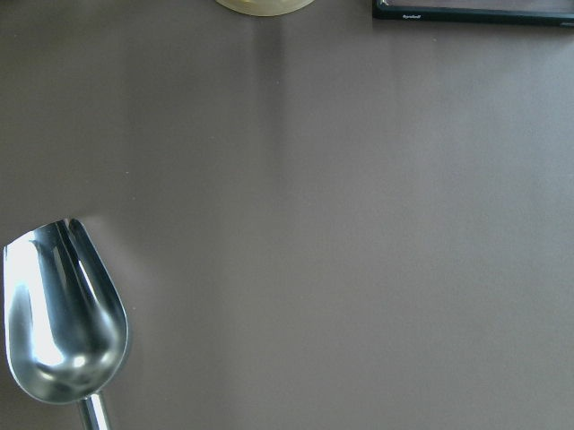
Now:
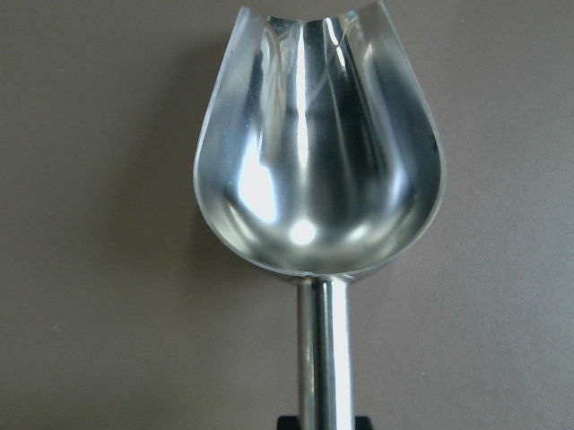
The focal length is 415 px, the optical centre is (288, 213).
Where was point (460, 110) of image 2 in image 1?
[153, 254]
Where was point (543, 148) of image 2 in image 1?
[201, 262]
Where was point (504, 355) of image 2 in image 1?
[206, 375]
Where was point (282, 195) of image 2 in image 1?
[62, 349]
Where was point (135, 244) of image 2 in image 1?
[3, 387]
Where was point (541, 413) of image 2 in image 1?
[228, 395]
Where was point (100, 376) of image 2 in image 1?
out of view
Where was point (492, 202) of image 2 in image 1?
[182, 301]
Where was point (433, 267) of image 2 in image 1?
[161, 345]
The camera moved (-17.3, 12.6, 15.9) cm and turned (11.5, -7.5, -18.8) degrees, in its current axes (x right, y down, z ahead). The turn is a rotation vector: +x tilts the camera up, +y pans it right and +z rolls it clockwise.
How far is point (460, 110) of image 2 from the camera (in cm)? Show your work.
Same point in image 1: (153, 254)
Lens distortion: small
Corrected for the turn = (153, 254) rotated by (-11.5, 7.5, 18.8) degrees = (188, 299)
Disparity in x = 188 - 460 = -272 px
Pixels from centre = 188 - 288 = -100 px
Depth = (focal length × move right - pixels from centre × move ahead) / disparity = (415 × (-17.3) - (-100) × 15.9) / (-272) = (-7179.5 - (-1590)) / (-272) = -5589.5 / (-272) = 20.5 cm
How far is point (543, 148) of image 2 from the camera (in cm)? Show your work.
Same point in image 1: (201, 262)
Lens distortion: small
Corrected for the turn = (201, 262) rotated by (-11.5, 7.5, 18.8) degrees = (229, 323)
Disparity in x = 229 - 543 = -314 px
Pixels from centre = 229 - 288 = -59 px
Depth = (focal length × move right - pixels from centre × move ahead) / disparity = (415 × (-17.3) - (-59) × 15.9) / (-314) = (-7179.5 - (-938.1)) / (-314) = -6241.4 / (-314) = 19.9 cm
